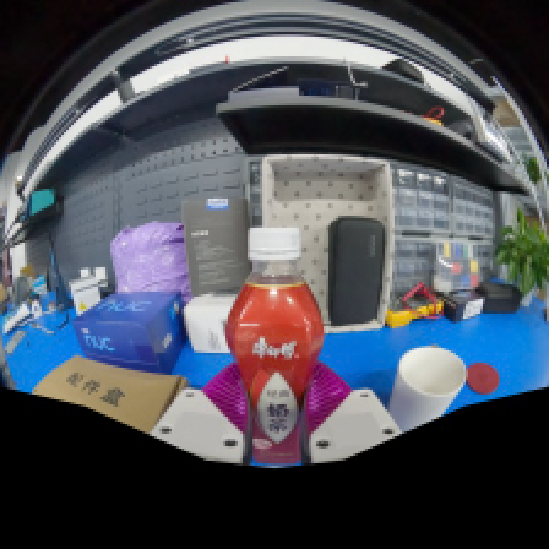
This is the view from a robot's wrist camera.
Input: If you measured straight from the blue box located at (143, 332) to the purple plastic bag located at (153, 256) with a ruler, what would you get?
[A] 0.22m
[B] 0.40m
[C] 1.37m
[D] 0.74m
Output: [A]
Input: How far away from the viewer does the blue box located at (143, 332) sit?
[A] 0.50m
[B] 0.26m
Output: [B]
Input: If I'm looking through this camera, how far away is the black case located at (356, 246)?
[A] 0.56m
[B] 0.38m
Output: [B]
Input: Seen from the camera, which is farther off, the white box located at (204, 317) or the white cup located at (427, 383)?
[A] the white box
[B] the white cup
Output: [A]
